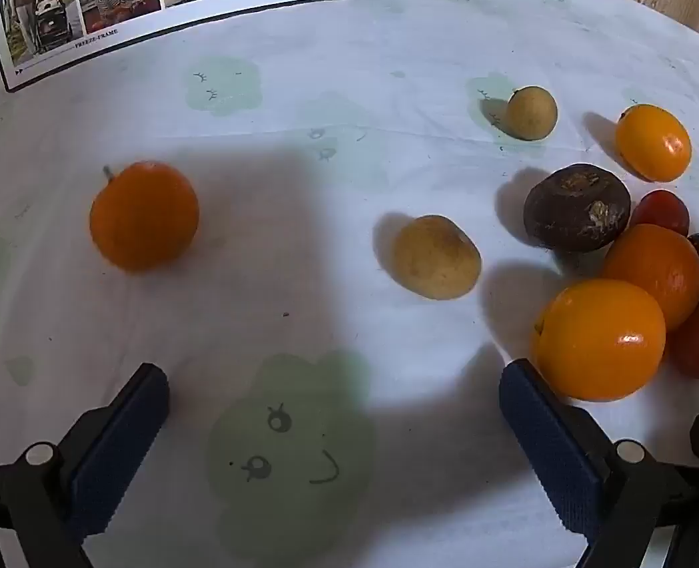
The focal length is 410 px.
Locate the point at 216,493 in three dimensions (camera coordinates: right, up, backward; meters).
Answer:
(-0.035, -0.057, -0.096)

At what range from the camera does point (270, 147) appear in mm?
168

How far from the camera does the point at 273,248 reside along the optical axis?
0.14m

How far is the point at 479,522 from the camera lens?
3.70 inches

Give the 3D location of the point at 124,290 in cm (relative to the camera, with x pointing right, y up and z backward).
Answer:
(-7.8, -0.4, -12.8)

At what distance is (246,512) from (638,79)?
356mm

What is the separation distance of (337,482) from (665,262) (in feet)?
0.38

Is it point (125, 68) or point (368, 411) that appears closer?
point (368, 411)

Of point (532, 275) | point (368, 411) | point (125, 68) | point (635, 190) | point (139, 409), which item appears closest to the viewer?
point (139, 409)

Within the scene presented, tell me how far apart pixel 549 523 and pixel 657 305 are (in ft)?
0.23

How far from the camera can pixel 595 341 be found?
9.1 centimetres

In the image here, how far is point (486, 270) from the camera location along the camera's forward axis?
0.14 meters

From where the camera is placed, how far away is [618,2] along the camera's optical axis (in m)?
0.31

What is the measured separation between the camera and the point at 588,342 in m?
0.09

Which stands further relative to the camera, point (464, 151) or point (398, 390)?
point (464, 151)

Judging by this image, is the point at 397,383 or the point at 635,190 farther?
the point at 635,190

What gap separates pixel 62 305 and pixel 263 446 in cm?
9.1

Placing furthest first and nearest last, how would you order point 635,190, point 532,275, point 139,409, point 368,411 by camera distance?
1. point 635,190
2. point 532,275
3. point 368,411
4. point 139,409

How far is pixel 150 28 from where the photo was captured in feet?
0.77

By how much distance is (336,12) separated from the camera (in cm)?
25.3

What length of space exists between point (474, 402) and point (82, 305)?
0.439 feet

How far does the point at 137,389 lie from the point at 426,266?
0.291ft

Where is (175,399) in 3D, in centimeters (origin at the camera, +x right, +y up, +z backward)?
(-5.0, -3.5, -11.0)
